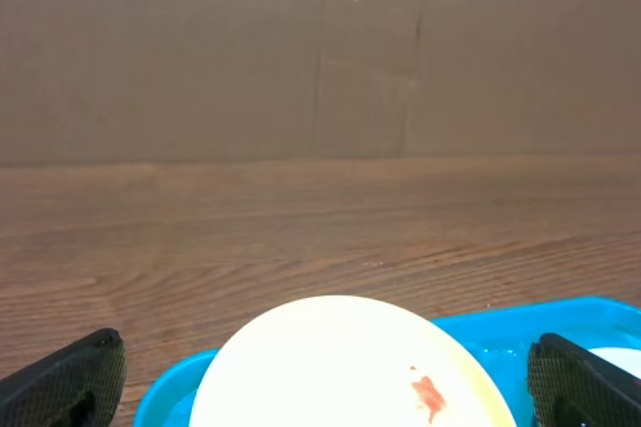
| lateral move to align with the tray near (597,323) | 0.235m to the right |
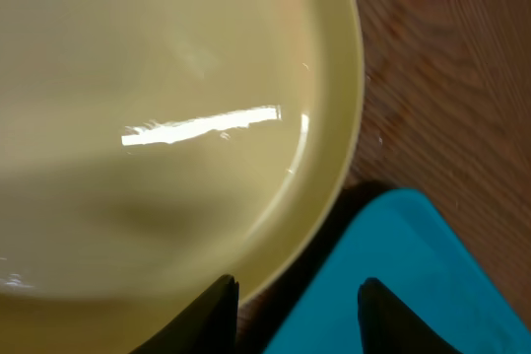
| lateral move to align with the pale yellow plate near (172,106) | 0.047m to the left |
